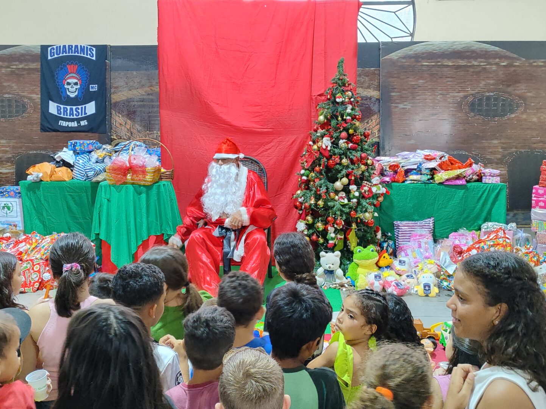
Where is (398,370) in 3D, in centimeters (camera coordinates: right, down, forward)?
(31, 41, 132)

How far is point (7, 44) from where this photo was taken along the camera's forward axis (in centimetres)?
810

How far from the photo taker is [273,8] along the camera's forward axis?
578 centimetres

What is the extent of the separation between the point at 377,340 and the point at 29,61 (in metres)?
7.81

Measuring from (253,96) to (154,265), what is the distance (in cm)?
397

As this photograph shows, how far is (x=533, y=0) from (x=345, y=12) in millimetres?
3956

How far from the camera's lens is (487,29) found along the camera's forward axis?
315 inches

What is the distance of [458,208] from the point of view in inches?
234

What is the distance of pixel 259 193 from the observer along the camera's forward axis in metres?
5.09

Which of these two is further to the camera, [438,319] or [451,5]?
[451,5]

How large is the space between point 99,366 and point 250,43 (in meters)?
5.08

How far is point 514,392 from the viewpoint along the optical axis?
50.6 inches

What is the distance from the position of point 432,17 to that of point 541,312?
297 inches

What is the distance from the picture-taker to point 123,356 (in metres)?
1.28

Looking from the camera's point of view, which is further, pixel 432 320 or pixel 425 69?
pixel 425 69

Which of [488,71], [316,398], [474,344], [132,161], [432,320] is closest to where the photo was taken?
[316,398]

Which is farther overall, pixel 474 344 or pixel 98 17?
pixel 98 17

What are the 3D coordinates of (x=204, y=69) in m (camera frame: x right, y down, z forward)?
(-0.77, -1.51, 5.83)

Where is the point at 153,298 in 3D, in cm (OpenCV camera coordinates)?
(-47, 37, 204)

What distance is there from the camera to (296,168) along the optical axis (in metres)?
5.96

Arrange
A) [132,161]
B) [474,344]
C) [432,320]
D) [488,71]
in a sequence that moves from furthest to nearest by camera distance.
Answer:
[488,71], [132,161], [432,320], [474,344]

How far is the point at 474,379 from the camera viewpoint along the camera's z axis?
4.54ft

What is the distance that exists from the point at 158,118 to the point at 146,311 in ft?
20.6
